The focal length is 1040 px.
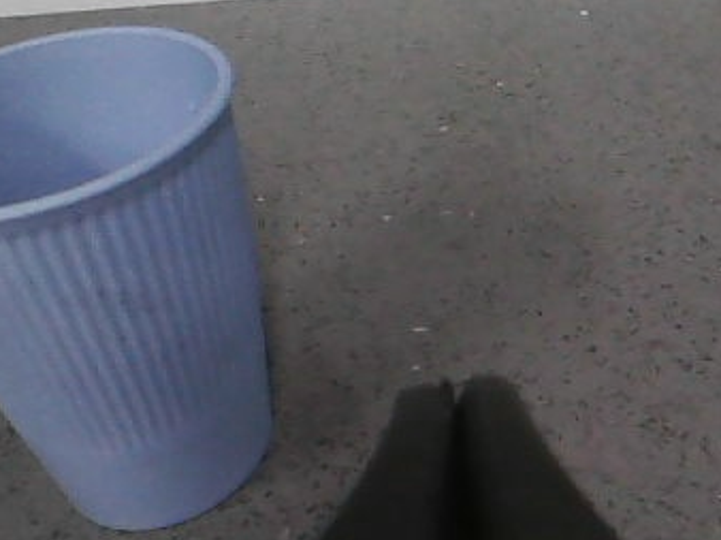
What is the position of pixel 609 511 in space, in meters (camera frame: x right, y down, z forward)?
(0.060, 0.058, 0.254)

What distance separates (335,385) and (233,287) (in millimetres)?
70

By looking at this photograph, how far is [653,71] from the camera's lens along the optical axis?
41.6 centimetres

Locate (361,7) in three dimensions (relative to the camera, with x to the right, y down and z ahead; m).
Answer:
(0.000, -0.129, 0.509)

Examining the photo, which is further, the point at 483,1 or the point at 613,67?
the point at 483,1

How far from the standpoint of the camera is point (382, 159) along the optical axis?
40.0 cm

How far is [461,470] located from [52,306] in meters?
0.143

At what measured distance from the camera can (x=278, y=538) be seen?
0.269 m

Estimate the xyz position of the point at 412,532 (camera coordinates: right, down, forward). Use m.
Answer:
(0.004, 0.020, 0.084)

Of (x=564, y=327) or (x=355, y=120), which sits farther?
(x=355, y=120)

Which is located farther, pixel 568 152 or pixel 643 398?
pixel 568 152

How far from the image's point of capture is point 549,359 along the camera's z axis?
11.74 inches

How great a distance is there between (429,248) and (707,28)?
0.181m

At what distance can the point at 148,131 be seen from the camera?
0.899 ft

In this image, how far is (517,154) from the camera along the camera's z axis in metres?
0.384

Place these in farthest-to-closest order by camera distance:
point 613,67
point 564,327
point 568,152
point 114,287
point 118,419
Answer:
point 613,67, point 568,152, point 564,327, point 118,419, point 114,287

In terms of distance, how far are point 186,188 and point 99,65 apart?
0.221 ft

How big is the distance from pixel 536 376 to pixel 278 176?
15.1cm

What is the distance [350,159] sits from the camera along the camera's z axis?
40.4 cm

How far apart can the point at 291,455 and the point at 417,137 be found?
16.0 centimetres

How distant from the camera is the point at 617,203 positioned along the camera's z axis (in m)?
0.349

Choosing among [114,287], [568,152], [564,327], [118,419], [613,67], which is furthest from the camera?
[613,67]

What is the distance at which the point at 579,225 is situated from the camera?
0.345 metres
